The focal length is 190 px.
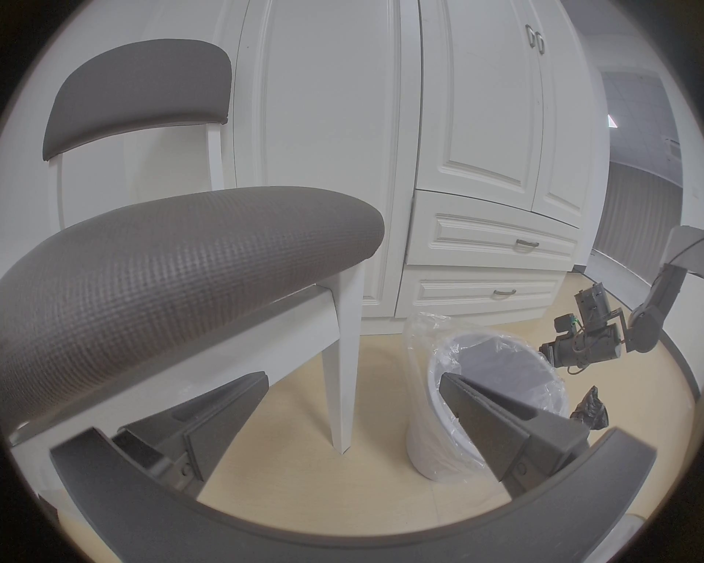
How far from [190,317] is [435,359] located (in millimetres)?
277

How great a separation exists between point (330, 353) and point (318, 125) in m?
0.414

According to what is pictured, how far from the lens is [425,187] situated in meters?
0.388

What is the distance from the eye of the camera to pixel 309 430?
1.112 feet

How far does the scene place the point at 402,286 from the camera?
20.21 inches

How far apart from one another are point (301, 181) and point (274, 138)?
0.109 meters

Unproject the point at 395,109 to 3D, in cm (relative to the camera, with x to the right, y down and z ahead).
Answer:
(9.2, -35.7, 30.3)

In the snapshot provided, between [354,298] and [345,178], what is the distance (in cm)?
33.6

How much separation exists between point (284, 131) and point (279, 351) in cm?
42.0

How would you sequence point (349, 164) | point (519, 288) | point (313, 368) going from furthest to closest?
point (519, 288), point (313, 368), point (349, 164)

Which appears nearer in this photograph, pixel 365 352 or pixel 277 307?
pixel 277 307

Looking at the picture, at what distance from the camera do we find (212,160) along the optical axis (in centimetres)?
27.6

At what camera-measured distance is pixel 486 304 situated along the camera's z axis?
572mm

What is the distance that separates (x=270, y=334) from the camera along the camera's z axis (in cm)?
9.3

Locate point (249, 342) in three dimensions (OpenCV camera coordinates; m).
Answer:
(-0.050, 0.029, 0.084)

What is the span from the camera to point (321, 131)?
321 millimetres

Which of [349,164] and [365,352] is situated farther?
[365,352]

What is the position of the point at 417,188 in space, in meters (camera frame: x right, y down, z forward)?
(0.149, -0.212, 0.389)

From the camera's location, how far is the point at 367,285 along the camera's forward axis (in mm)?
510

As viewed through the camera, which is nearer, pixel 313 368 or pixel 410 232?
pixel 410 232

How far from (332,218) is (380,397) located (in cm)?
47.1

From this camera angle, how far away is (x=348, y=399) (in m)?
0.191

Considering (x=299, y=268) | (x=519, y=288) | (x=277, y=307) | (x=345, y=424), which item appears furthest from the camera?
(x=519, y=288)
